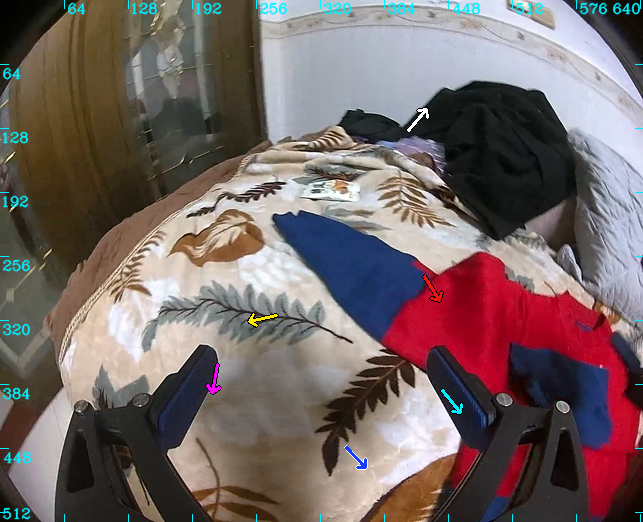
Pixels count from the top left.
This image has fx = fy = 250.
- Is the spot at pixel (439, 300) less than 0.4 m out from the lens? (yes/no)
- Yes.
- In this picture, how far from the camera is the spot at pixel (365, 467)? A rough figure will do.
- Estimated at 0.14 m.
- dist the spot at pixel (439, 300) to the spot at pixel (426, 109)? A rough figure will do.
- My estimate is 0.62 m.
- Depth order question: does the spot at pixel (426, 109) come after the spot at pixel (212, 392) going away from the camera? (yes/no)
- Yes.
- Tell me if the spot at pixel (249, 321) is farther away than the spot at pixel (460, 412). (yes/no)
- Yes.
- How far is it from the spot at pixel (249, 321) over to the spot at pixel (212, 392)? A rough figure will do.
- Around 0.08 m, point to point.
